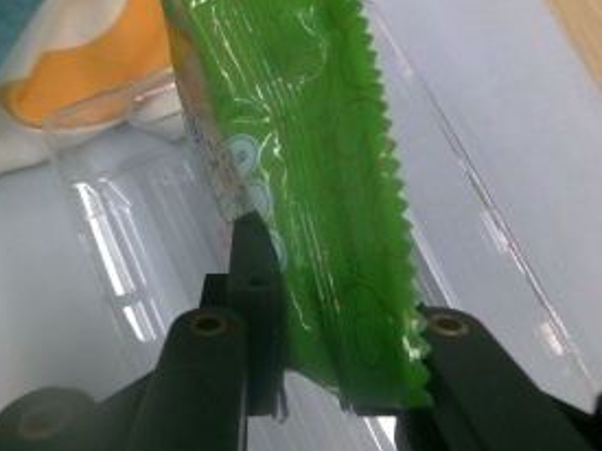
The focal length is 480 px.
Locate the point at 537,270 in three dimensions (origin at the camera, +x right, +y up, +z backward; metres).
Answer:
(0.133, -0.025, -0.282)

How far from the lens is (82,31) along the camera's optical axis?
244 mm

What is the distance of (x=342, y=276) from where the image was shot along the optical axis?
0.263 ft

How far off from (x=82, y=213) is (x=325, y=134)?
20.9cm

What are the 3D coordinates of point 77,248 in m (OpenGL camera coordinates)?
(-0.121, -0.012, -0.248)

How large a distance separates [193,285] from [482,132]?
193 mm

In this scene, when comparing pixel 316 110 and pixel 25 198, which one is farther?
pixel 25 198

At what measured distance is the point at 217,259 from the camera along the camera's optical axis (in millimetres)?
256

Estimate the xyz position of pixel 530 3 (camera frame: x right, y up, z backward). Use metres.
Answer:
(0.148, 0.144, -0.319)

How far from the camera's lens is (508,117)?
11.81 inches

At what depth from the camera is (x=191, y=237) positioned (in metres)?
0.256

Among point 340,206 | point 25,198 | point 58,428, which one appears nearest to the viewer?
point 58,428

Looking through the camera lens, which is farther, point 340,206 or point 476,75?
point 476,75

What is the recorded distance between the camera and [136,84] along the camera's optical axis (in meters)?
0.248

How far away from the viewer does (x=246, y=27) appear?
0.091 m

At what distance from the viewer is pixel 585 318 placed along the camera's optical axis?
0.280 metres

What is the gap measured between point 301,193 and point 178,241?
0.596ft

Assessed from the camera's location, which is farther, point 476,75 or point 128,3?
point 476,75

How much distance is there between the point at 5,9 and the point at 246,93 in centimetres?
15.1

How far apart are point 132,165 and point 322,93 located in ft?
0.660

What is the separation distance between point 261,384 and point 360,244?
2.9cm

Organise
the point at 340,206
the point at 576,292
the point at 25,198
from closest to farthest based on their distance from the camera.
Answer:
the point at 340,206 < the point at 25,198 < the point at 576,292

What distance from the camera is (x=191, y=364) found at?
63 mm
